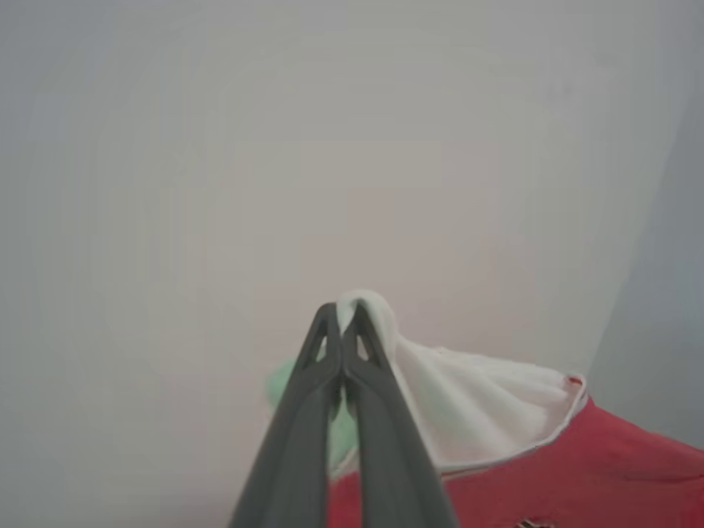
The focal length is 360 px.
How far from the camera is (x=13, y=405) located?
0.776ft

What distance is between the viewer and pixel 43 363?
0.787ft

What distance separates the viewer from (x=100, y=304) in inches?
10.14

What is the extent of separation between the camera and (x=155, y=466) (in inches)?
10.89

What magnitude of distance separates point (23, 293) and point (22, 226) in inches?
2.04

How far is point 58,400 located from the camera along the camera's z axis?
0.807 feet

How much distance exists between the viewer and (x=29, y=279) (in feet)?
0.82

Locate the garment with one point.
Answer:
(581, 468)

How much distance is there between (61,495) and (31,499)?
0.02 metres

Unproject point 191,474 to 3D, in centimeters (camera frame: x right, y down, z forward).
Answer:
(-13.2, 17.3, 28.7)

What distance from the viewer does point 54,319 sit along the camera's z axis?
25.1cm

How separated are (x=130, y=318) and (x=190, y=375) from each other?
6.3 cm

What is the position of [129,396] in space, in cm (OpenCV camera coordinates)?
(-16.8, 10.0, 26.2)

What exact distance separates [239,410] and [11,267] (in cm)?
20.5

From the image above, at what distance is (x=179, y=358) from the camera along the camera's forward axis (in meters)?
0.27
